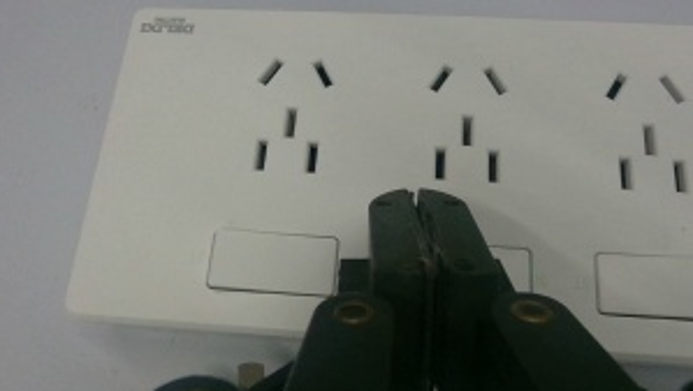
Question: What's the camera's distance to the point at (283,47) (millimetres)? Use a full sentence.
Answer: The point at (283,47) lies at roughly 137 millimetres from the camera.

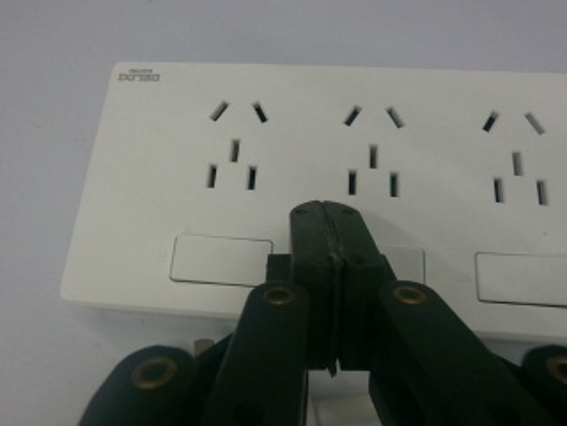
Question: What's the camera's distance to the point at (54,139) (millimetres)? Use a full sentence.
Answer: The point at (54,139) lies at roughly 159 millimetres from the camera.

